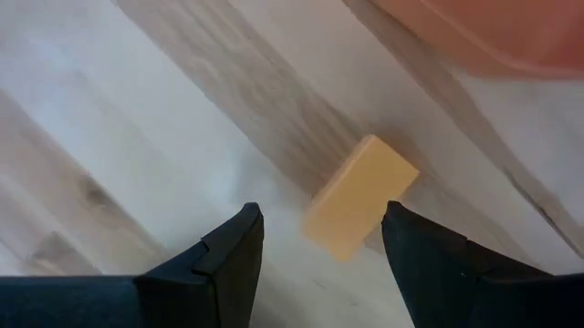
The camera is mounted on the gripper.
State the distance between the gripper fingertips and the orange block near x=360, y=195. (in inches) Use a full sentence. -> Measured from the fingertips, the orange block near x=360, y=195 is 1.8 in away.
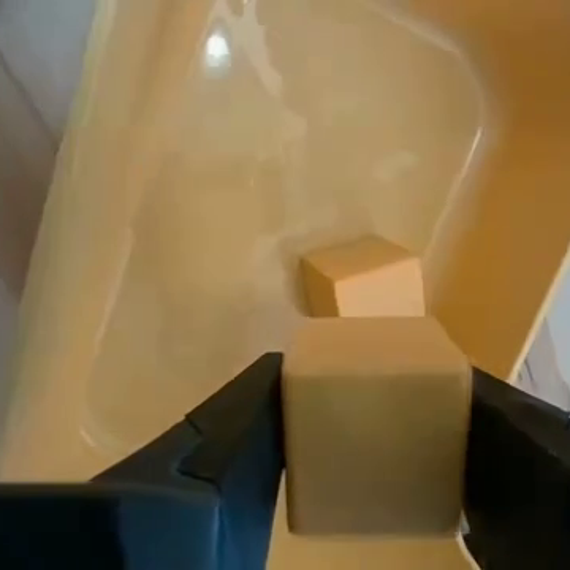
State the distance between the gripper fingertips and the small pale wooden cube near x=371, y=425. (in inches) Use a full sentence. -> Measured from the fingertips, the small pale wooden cube near x=371, y=425 is 1.1 in away.
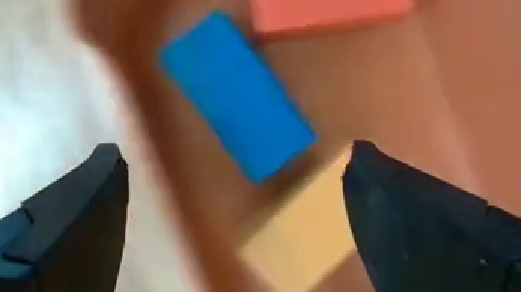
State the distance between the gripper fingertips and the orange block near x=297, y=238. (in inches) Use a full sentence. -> Measured from the fingertips, the orange block near x=297, y=238 is 3.3 in away.
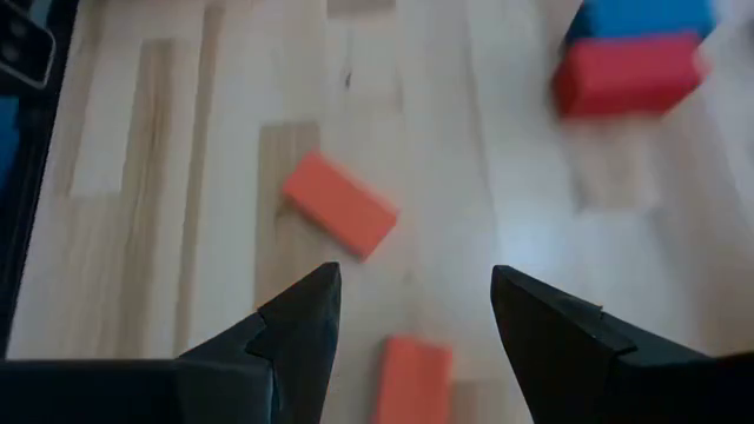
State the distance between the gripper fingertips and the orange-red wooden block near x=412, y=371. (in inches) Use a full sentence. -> Measured from the fingertips, the orange-red wooden block near x=412, y=371 is 3.5 in away.
